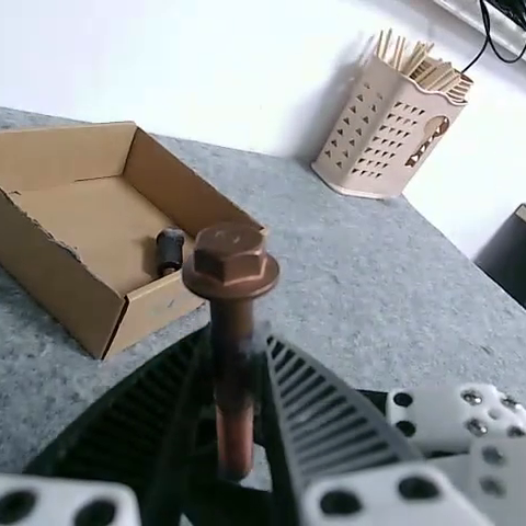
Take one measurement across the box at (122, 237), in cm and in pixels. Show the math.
Actual size ≈ 16.3 cm
Opposite edges: (15, 130), (193, 308)
Size in pixels = √((193 - 15)² + (308 - 130)²) = 252 px
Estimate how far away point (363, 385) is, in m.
0.359
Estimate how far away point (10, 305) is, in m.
0.278
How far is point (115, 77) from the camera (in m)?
0.465
